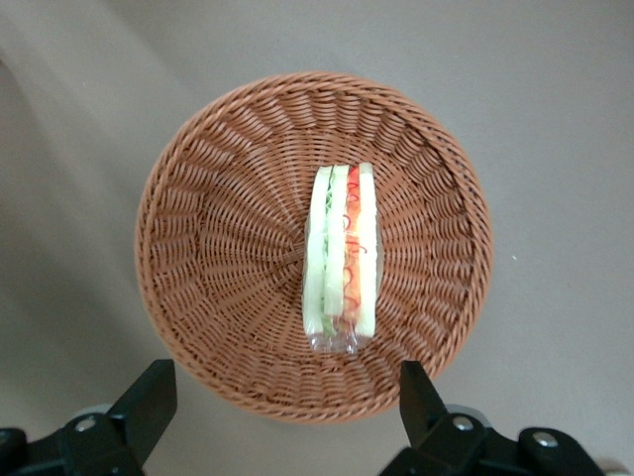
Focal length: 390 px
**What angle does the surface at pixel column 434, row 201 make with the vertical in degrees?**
24

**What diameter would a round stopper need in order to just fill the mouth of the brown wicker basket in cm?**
27

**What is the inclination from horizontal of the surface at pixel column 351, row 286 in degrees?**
42

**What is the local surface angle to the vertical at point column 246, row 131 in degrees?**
27

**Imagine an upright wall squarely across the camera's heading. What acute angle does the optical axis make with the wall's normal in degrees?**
82

